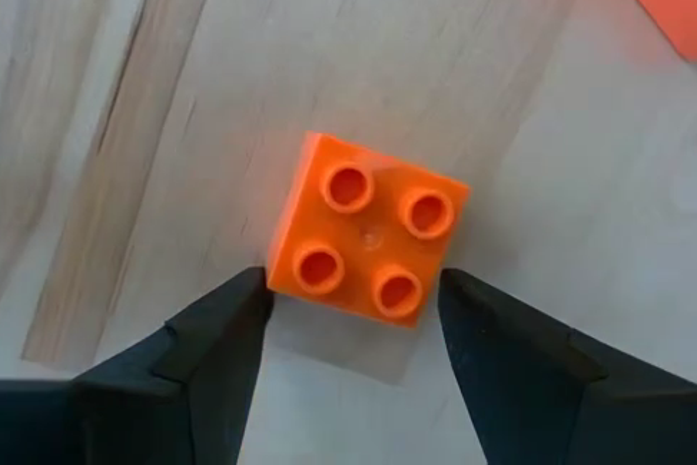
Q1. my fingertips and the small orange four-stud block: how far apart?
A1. Looks like 2.2 centimetres.

